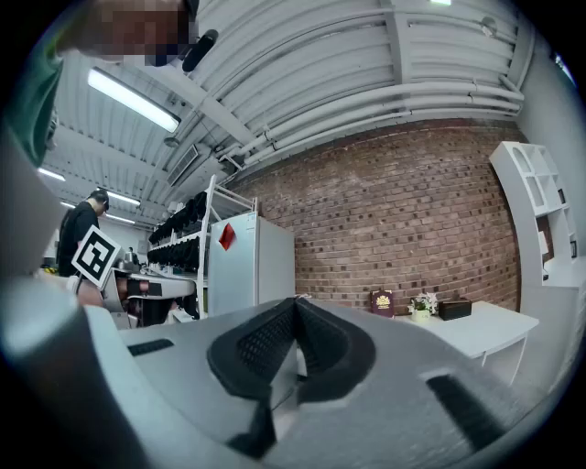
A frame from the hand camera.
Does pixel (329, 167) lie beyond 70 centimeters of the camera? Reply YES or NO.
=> YES.
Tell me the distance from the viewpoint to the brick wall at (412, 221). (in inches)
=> 35.7 inches.
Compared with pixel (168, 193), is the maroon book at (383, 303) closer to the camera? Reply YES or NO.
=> YES.
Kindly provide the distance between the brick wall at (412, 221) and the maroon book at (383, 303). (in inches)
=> 26.4 inches.
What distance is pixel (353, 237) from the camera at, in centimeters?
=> 111.3 centimeters.
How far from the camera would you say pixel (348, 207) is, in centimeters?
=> 119.0 centimeters.
